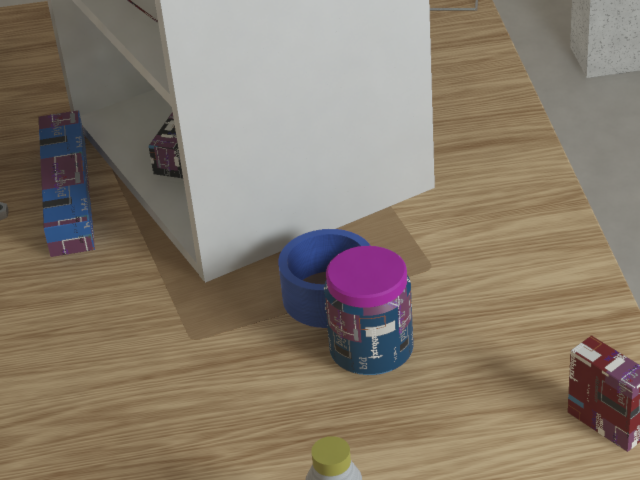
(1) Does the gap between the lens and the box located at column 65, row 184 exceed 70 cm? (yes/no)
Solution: Yes.
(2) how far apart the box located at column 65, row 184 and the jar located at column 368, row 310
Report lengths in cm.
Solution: 42 cm.
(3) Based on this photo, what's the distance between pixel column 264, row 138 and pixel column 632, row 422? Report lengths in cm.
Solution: 44 cm.
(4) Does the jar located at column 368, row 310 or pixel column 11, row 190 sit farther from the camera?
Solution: Pixel column 11, row 190.
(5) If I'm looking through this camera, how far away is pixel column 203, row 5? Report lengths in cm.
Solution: 132 cm.
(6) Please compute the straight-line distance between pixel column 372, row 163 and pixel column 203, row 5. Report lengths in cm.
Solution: 29 cm.
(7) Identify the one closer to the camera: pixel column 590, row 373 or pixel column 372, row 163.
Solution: Pixel column 590, row 373.
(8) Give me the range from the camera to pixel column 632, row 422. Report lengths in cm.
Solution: 125 cm.
